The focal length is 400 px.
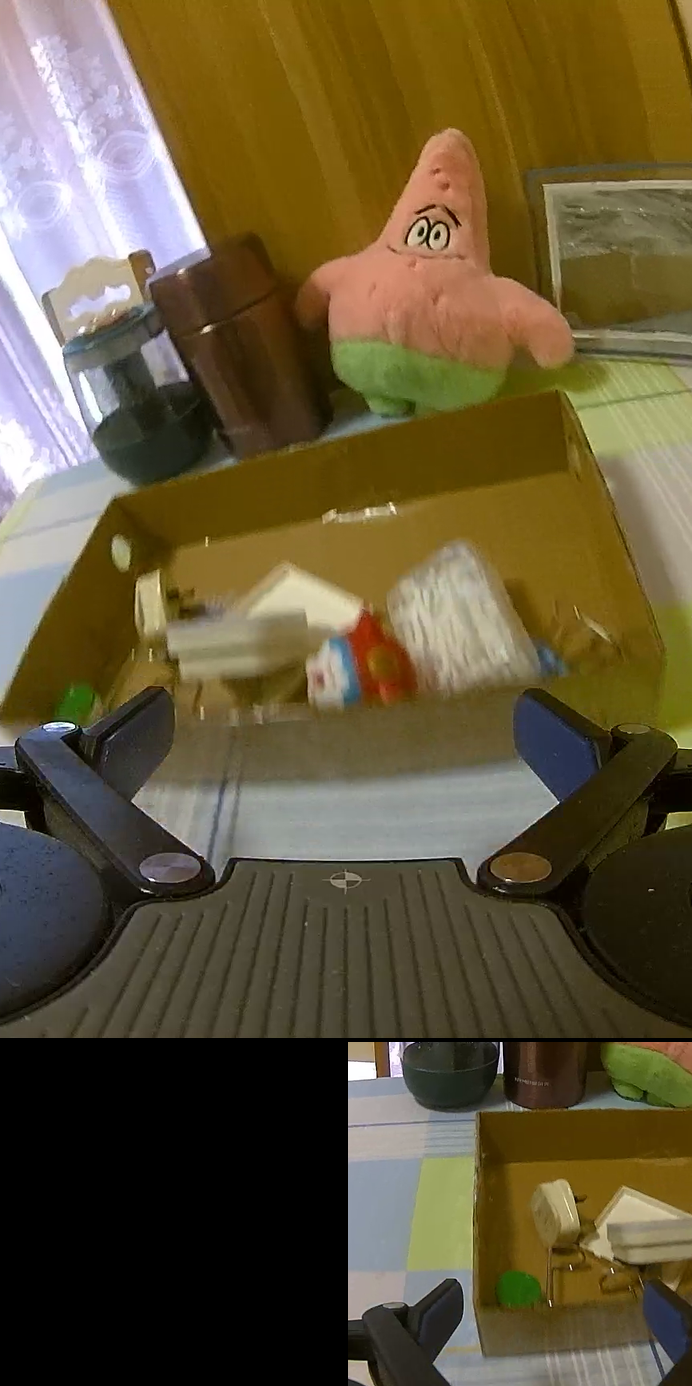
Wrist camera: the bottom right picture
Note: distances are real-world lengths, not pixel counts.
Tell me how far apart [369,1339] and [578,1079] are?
45.5cm

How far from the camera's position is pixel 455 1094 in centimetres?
46.4

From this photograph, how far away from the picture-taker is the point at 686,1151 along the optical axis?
41.3cm

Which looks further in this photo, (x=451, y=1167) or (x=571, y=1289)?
(x=451, y=1167)

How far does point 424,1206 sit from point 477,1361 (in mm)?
161

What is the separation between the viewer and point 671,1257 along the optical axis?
0.886 ft

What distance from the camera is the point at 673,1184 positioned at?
388 millimetres

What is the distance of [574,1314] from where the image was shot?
22.6cm

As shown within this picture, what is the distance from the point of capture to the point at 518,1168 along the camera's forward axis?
401 millimetres

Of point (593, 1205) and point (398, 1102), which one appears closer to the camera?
point (593, 1205)

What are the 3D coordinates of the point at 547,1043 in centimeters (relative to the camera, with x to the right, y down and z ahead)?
(3.0, -19.8, 43.7)

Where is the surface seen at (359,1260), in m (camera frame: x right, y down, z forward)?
(-0.134, 0.040, 0.316)

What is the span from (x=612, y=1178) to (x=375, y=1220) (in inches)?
9.12

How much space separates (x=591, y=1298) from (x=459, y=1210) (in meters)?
0.145

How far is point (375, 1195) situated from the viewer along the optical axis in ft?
1.219

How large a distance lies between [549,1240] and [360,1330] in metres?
0.236

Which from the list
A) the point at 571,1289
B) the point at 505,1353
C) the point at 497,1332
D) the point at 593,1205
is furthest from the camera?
the point at 593,1205

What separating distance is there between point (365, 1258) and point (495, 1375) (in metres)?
0.147

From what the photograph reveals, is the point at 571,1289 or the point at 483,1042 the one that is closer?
the point at 571,1289

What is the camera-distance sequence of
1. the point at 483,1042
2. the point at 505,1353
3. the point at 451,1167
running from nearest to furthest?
1. the point at 505,1353
2. the point at 451,1167
3. the point at 483,1042

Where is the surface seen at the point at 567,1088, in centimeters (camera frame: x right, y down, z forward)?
(5.8, -15.6, 48.1)

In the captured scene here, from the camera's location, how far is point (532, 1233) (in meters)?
0.342

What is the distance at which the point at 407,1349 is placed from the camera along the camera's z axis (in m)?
0.081
